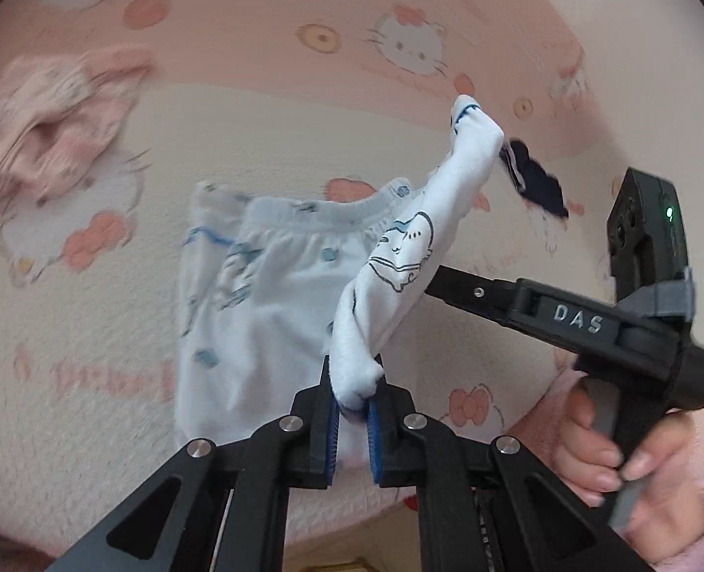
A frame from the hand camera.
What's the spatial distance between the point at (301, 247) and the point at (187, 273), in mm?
Looks like 71 mm.
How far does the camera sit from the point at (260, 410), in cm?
Looks like 13.8 cm.
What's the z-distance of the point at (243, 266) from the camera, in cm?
16.4 cm.
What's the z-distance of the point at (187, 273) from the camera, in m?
Somewhere near 0.151 m.
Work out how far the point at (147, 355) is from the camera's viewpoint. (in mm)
The camera is 127 mm from the point at (147, 355).
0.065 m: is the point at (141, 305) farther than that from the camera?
Yes.
